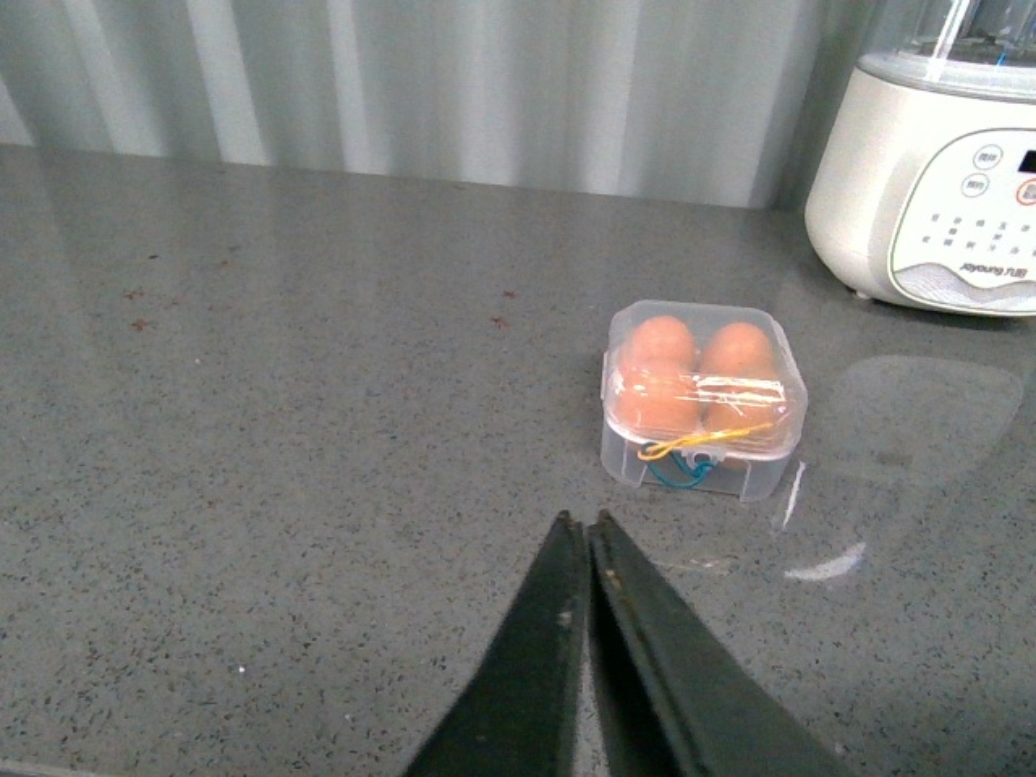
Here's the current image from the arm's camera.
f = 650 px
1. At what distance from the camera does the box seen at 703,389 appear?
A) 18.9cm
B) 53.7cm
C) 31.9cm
C)
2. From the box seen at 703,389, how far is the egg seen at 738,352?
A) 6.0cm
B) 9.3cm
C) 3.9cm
C)
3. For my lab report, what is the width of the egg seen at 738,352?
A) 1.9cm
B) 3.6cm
B)
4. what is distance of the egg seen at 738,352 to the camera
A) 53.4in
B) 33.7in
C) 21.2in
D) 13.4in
D)
